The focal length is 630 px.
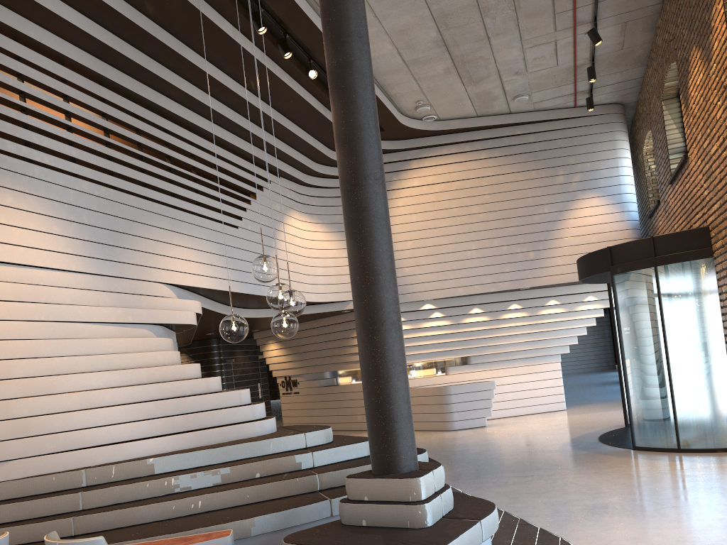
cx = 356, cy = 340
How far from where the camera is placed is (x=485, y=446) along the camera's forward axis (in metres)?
10.2

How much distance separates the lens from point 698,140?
25.3 ft

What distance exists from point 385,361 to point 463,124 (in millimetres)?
8865

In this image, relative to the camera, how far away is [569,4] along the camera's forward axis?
858cm

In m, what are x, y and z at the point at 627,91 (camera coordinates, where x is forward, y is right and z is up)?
(11.90, 5.15, 4.74)

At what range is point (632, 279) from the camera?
826 cm

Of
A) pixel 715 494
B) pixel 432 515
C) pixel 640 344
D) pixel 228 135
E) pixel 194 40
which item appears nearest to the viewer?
pixel 432 515

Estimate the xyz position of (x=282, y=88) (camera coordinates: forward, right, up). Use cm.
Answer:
(931, -110, 375)

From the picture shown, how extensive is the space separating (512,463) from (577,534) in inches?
134

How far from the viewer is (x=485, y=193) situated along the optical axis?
41.6ft

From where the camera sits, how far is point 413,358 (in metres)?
13.6

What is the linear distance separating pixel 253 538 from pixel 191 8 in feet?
18.9

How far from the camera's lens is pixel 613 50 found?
1013 centimetres

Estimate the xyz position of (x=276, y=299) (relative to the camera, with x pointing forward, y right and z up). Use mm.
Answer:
(3619, -461, 238)

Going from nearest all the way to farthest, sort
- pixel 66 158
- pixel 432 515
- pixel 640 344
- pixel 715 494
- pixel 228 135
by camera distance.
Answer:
pixel 432 515
pixel 715 494
pixel 66 158
pixel 640 344
pixel 228 135

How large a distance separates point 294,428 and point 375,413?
8.40 ft

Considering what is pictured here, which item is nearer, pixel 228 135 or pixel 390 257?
pixel 390 257

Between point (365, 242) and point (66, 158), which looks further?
point (66, 158)

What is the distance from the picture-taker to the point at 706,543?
457 cm

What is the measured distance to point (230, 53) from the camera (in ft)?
26.7

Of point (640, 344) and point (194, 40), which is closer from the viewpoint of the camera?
point (194, 40)

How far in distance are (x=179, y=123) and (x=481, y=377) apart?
8.28 metres

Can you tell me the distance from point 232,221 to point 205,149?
3.70 feet
